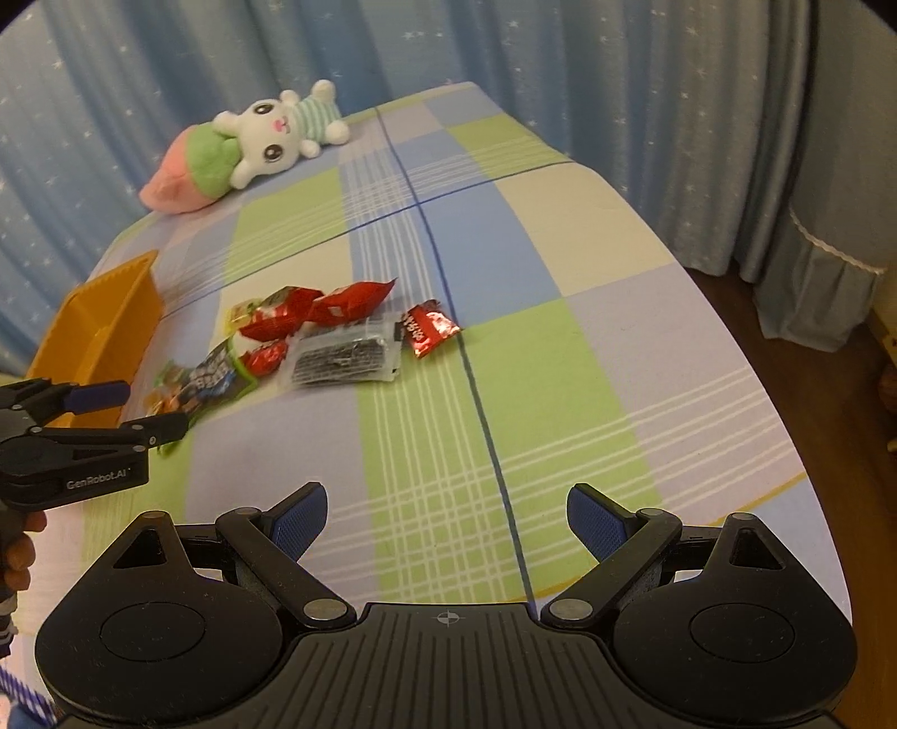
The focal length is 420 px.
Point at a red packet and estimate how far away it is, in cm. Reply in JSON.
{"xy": [428, 327], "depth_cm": 26.7}
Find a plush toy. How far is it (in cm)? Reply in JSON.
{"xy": [216, 155], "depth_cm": 46.3}
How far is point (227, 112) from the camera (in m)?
0.451
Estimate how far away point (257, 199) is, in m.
0.489
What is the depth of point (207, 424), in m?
0.287
